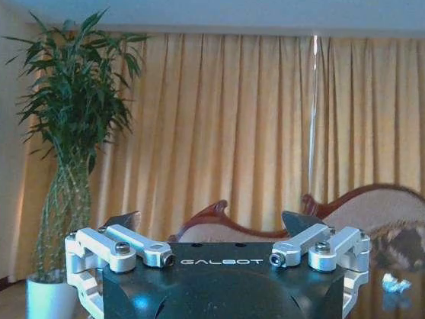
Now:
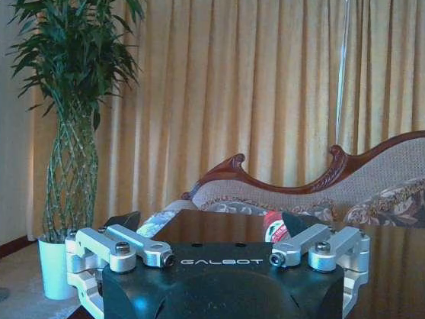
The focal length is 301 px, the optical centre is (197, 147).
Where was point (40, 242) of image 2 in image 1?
[29, 281]
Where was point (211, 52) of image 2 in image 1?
[198, 106]
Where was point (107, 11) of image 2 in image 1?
[108, 68]
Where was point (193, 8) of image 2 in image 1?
[183, 67]
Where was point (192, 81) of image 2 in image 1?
[180, 131]
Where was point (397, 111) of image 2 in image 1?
[360, 164]
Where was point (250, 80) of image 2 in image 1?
[233, 132]
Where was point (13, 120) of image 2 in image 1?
[8, 160]
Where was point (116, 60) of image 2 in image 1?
[114, 112]
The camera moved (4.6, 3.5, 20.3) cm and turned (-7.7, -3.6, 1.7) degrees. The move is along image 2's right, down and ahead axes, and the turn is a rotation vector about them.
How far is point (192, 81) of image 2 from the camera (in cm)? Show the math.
In image 1: (180, 131)
Lens distortion: small
With the camera's turn undone = (180, 131) rotated by (7.7, 3.6, -1.7) degrees = (198, 90)
Disparity in y = 90 - 81 = 9 px, too small to triangulate
Depth ~ 237.6 cm
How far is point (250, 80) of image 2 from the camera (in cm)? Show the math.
In image 1: (233, 132)
Lens distortion: small
With the camera's turn undone = (233, 132) rotated by (7.7, 3.6, -1.7) degrees = (252, 89)
Disparity in y = 89 - 80 = 9 px, too small to triangulate
Depth ~ 229.9 cm
